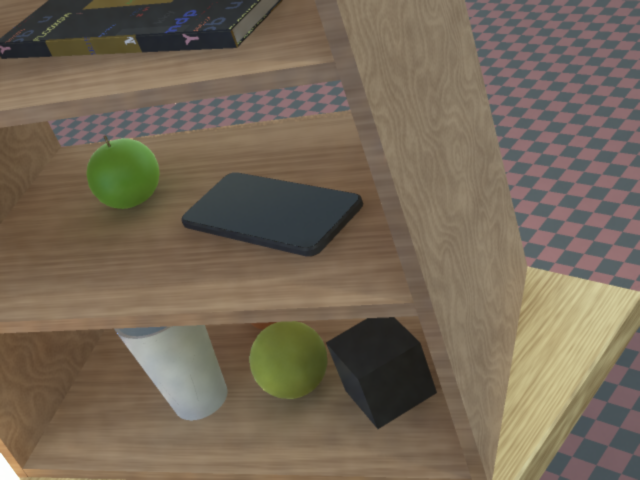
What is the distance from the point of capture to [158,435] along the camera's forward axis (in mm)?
888

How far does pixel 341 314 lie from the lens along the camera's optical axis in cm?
67.2

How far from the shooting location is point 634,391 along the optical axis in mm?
1601

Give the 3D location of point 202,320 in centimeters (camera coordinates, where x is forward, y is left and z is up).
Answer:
(71.2, 8.3, -5.7)

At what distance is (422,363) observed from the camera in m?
0.805

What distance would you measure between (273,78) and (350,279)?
0.175 metres

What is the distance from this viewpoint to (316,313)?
2.222 ft

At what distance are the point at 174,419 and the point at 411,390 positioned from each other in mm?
224

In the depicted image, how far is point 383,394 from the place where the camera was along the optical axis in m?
0.801

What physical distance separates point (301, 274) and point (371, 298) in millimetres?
66

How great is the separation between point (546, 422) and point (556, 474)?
0.788 meters

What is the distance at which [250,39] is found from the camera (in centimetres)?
60.5

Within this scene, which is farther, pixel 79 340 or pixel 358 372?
pixel 79 340

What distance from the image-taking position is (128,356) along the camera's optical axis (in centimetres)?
99.0

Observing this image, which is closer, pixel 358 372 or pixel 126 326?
pixel 126 326

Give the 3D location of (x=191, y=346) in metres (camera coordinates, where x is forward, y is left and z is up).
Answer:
(0.842, 0.107, -0.089)

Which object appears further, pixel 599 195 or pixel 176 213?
pixel 599 195
